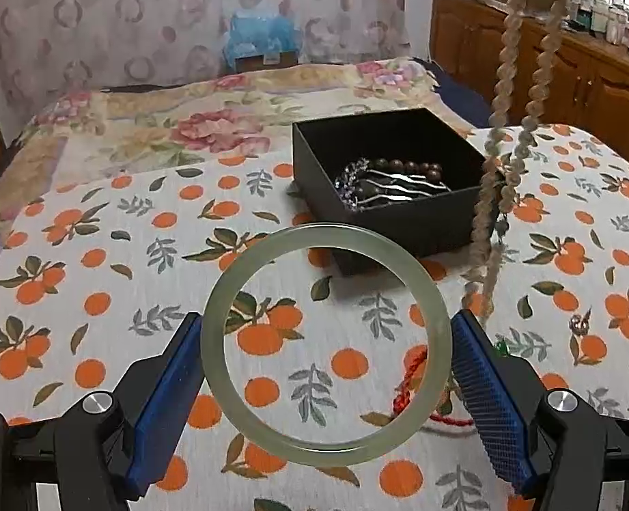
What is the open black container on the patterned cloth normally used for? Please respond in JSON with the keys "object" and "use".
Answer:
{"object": "box", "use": "storing or holding small items"}
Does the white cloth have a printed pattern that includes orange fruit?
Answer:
Yes, the white cloth is printed with orange fruit.
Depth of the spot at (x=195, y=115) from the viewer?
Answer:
around 46.4 inches
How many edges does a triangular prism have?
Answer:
A triangular prism has nine edges.
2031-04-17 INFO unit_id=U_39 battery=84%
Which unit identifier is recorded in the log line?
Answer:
U_39
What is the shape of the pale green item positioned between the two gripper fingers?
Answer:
A circular ring
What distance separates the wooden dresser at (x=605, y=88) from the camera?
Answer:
around 45.4 inches
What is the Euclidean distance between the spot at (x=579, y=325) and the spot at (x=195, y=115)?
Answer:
around 46.2 inches
